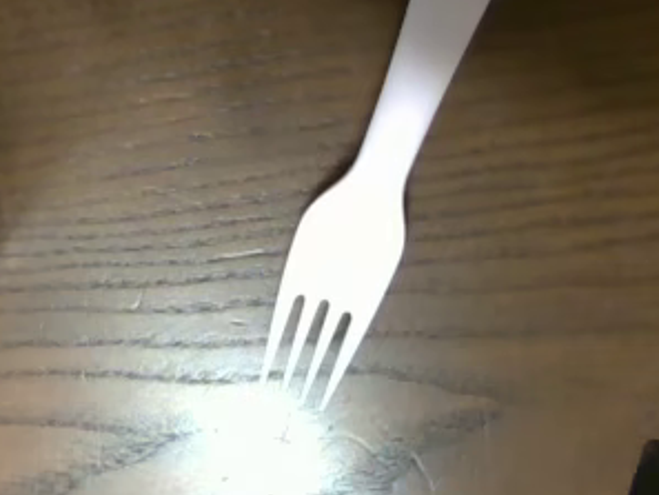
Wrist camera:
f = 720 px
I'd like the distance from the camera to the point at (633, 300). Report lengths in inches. 7.1 inches
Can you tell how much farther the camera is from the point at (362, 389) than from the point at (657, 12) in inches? 1.0 inches
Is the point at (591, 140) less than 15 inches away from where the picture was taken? yes
